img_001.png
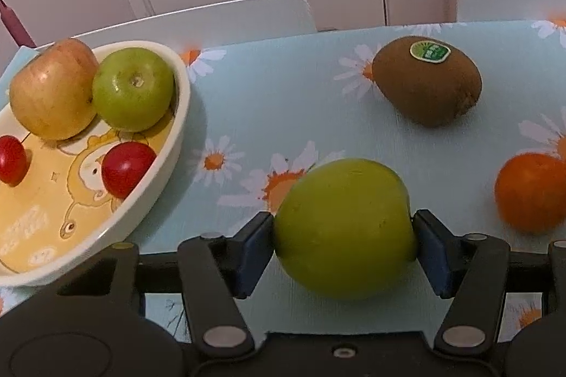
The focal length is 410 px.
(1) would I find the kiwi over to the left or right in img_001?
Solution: Right.
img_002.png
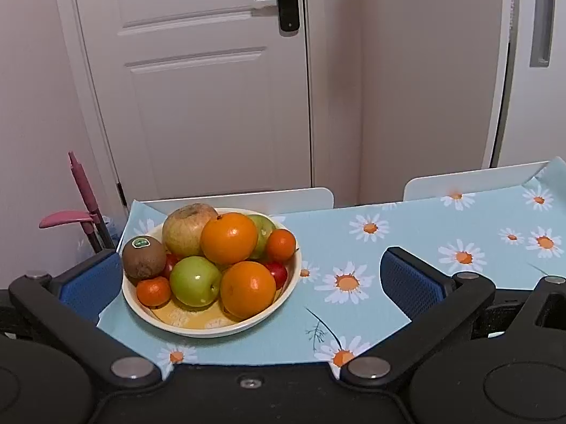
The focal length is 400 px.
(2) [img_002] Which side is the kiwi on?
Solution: Left.
